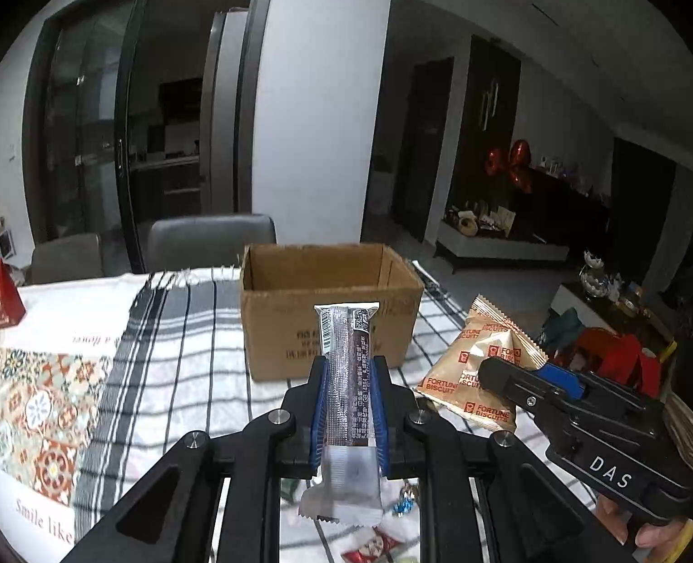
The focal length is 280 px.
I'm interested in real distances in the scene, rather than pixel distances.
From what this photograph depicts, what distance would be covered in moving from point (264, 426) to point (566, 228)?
3.92 m

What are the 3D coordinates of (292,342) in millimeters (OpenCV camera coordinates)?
(-68, 77, 344)

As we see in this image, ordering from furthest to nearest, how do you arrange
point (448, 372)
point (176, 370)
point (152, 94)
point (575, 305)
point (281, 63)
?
point (152, 94) > point (575, 305) > point (281, 63) > point (176, 370) > point (448, 372)

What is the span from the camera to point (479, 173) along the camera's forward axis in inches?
90.47

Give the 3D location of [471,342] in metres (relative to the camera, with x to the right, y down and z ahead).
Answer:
(0.073, 0.035, 0.150)

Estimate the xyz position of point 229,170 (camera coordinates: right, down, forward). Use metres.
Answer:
(-0.608, -0.579, 1.282)

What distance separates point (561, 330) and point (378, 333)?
0.47 m

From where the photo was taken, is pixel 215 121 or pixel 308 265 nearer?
pixel 308 265

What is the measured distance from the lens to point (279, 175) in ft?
4.17

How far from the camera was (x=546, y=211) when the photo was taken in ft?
8.35

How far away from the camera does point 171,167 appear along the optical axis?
8.465 feet

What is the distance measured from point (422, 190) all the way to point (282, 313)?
9.553 feet

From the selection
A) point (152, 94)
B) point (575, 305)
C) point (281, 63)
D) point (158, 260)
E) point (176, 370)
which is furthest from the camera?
point (152, 94)

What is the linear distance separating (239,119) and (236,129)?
0.06 m

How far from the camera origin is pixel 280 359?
13.94 inches

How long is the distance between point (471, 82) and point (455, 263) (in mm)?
1726

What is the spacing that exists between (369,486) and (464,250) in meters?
2.44

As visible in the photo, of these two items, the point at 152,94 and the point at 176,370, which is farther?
the point at 152,94

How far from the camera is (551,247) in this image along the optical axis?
2.60 m

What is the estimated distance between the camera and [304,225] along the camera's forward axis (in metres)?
1.45

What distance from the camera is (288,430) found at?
0.07 metres

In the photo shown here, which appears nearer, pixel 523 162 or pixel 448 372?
pixel 448 372

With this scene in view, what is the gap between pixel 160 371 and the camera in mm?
352
